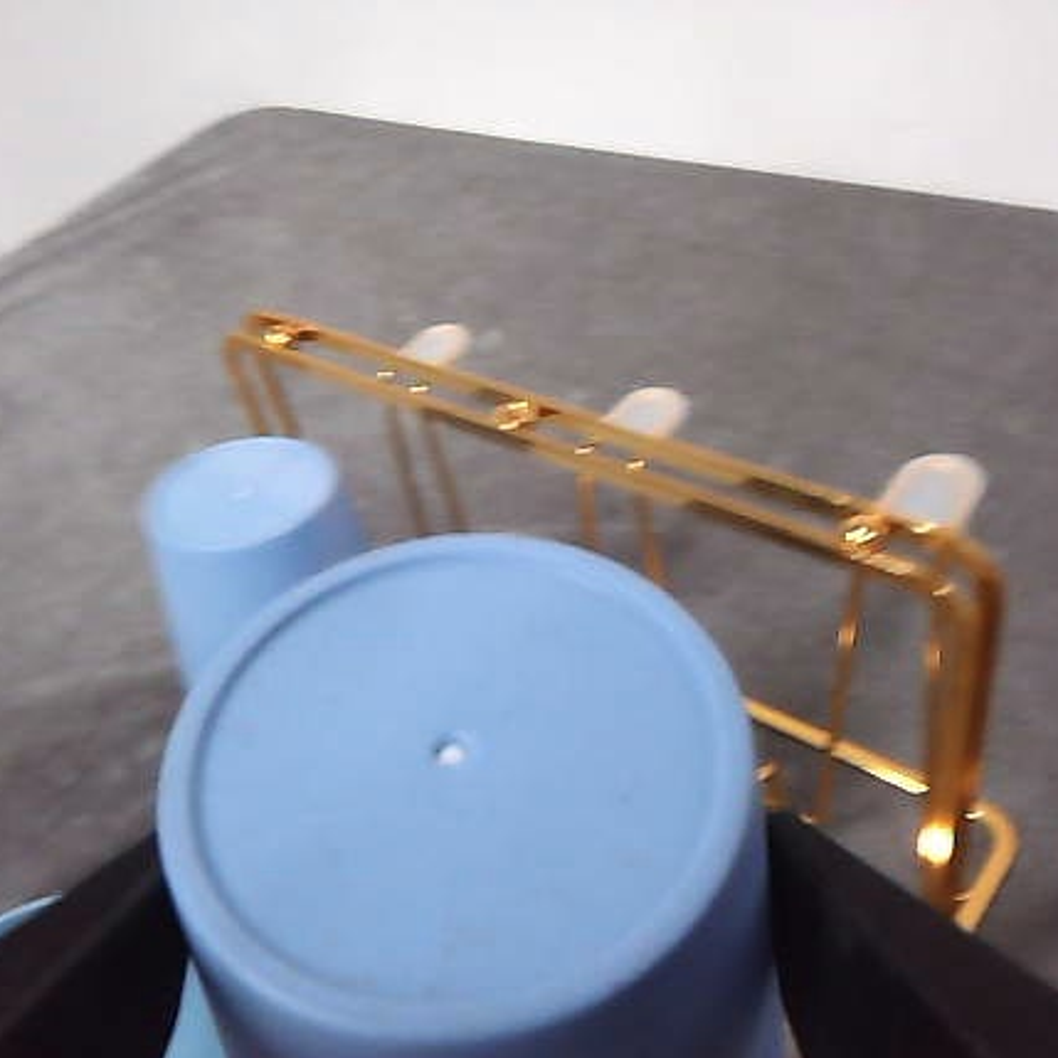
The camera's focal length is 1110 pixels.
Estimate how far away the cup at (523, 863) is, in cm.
9.5
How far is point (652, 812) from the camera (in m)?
0.096
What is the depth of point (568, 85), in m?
0.713
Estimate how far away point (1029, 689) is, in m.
0.379
